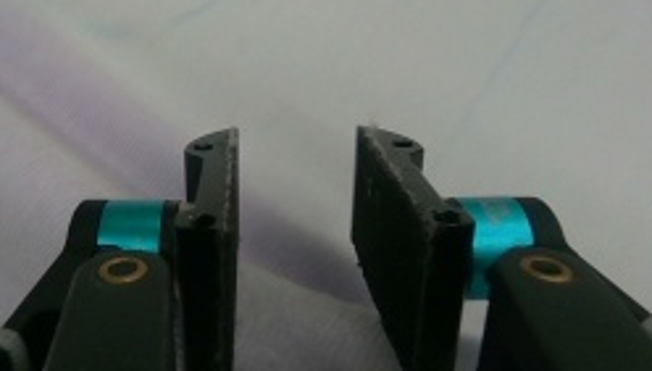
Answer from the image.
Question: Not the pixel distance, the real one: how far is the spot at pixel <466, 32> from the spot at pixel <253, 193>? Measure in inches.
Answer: ~2.8 in

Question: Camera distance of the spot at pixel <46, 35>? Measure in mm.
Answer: ~143 mm

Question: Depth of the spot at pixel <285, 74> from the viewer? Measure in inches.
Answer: ~5.6 in

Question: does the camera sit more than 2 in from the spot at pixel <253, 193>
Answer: yes

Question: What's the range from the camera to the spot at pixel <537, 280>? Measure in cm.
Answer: ~7.0 cm

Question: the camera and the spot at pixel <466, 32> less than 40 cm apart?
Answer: yes

